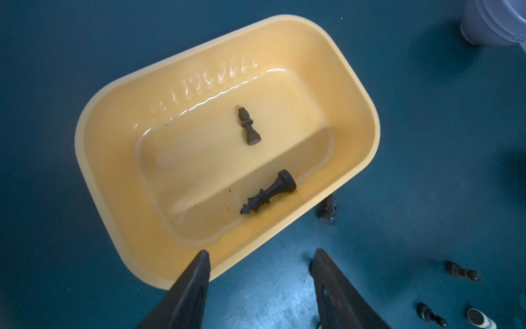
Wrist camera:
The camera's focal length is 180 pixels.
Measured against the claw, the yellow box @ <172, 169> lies left.
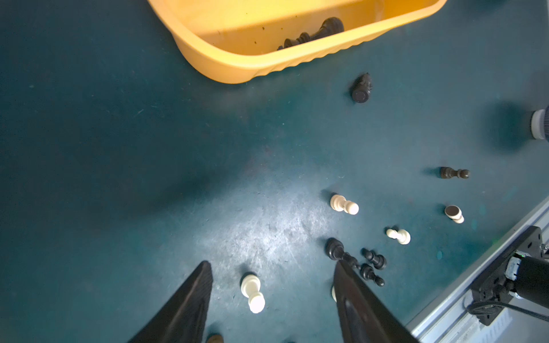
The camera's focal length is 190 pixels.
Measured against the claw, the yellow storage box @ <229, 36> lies left.
